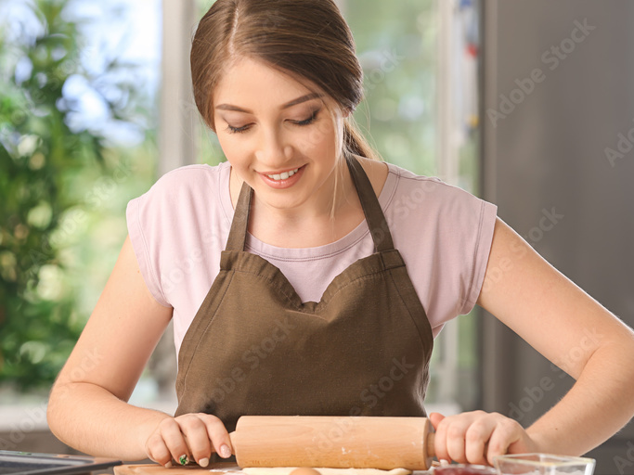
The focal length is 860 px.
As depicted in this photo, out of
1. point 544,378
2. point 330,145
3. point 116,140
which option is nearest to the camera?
point 330,145

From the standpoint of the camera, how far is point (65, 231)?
2957 mm

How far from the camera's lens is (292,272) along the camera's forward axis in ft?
4.79

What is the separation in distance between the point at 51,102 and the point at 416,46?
1335 mm

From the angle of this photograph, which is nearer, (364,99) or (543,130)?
(364,99)

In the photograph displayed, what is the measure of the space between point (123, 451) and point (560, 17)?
1.60m

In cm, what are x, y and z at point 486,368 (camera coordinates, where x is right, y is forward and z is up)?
(44, 224, -34)

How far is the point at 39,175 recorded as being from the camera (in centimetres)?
288

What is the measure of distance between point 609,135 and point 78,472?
170 cm

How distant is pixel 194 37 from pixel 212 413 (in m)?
0.62

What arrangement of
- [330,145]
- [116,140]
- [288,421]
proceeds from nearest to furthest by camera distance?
1. [288,421]
2. [330,145]
3. [116,140]

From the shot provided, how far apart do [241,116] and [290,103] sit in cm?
7

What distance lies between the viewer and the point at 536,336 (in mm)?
1435

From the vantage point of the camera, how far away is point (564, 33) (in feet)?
7.33

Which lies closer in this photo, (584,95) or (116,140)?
(584,95)

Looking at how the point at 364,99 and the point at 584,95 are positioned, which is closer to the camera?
the point at 364,99

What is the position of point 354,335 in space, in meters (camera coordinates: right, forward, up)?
(0.06, 1.36, -0.16)

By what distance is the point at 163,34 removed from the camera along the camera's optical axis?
3068 mm

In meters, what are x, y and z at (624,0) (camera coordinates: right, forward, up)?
(0.79, 2.23, 0.61)

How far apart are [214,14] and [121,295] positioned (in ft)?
1.65

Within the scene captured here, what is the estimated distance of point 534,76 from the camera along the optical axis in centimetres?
224

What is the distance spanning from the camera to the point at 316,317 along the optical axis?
1.36 meters

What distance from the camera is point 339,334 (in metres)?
1.36
